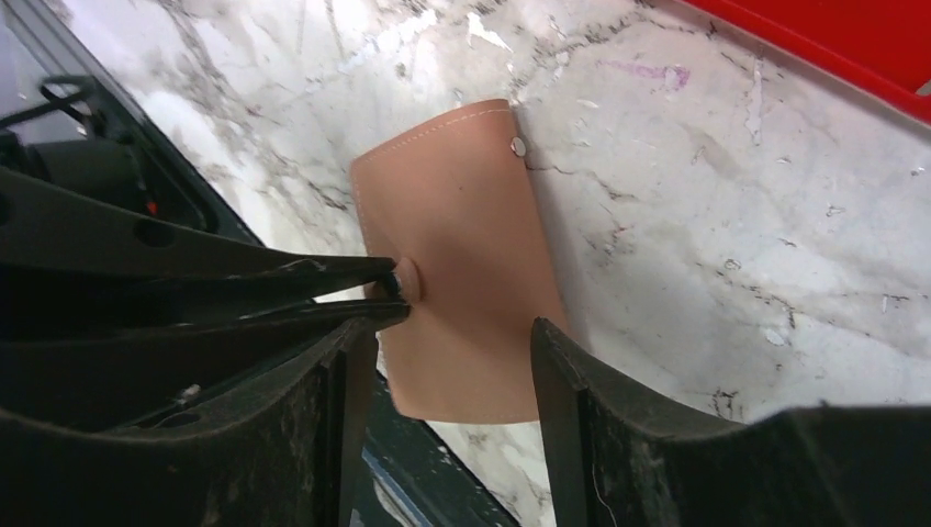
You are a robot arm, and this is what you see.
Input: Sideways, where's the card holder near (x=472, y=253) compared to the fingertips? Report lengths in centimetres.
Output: right 0.7
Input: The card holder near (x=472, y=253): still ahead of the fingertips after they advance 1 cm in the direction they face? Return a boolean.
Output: True
